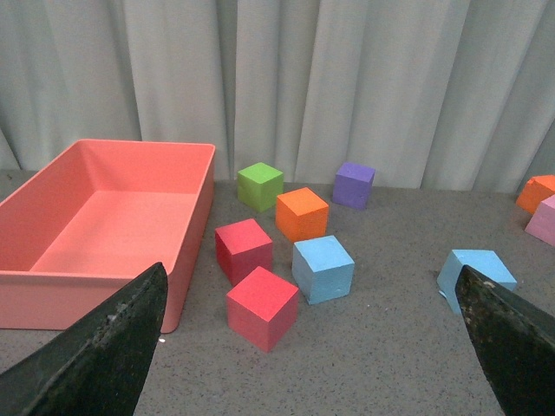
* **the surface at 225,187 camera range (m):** 0.697
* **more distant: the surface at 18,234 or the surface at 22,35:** surface at 22,35
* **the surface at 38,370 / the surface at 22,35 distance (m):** 0.735
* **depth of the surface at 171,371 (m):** 0.365
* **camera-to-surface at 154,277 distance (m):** 0.091
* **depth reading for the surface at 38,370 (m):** 0.061
